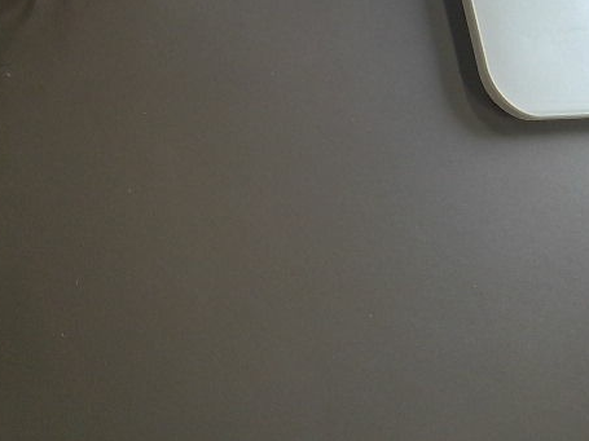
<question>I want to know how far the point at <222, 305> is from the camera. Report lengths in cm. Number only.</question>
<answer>28.8</answer>
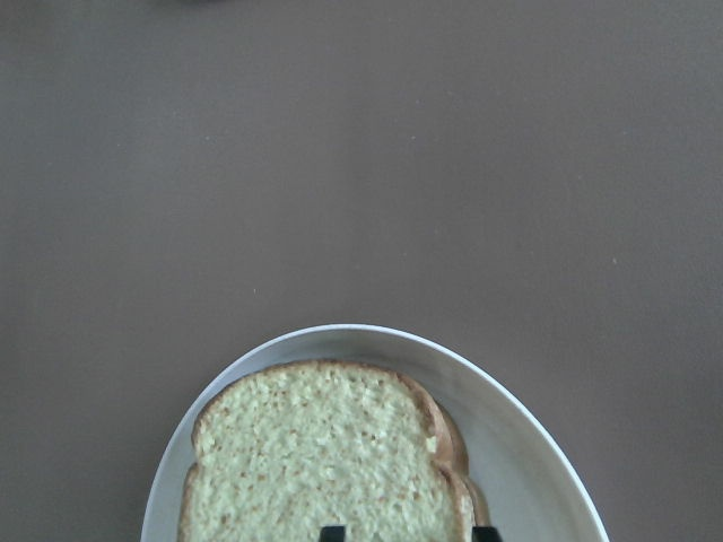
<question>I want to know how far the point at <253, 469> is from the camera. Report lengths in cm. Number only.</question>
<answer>19.5</answer>
